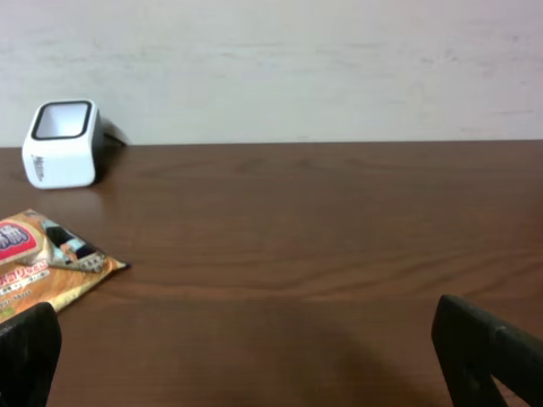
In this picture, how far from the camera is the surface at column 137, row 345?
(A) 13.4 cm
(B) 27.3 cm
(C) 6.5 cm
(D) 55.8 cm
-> B
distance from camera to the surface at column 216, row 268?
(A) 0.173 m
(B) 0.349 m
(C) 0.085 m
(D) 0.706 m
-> B
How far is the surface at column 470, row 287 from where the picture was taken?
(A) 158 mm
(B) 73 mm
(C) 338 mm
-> C
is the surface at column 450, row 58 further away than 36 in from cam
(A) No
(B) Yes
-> A
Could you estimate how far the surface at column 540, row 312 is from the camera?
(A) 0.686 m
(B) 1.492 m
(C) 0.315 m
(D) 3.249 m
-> C
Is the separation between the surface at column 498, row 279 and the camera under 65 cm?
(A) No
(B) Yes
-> B
